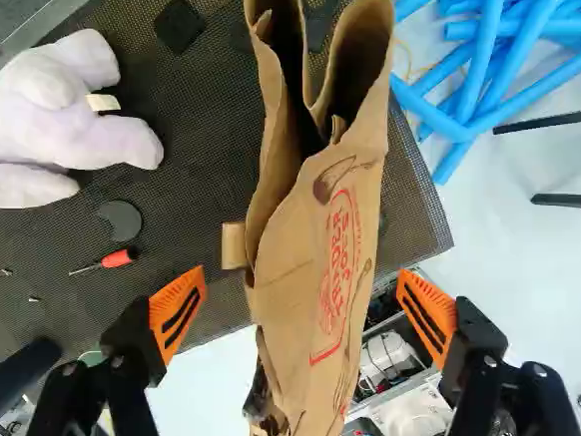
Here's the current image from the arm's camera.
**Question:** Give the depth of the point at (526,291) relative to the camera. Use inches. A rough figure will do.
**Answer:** I'd estimate 41 inches.

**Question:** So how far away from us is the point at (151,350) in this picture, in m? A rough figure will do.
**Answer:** Looks like 0.12 metres.

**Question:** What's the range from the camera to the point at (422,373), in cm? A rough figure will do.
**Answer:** It's roughly 58 centimetres from the lens.

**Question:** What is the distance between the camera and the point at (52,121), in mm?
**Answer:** 309 millimetres or so.

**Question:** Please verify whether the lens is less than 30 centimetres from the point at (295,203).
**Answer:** Yep.

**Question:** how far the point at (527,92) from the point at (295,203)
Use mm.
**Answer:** Somewhere around 1056 millimetres.

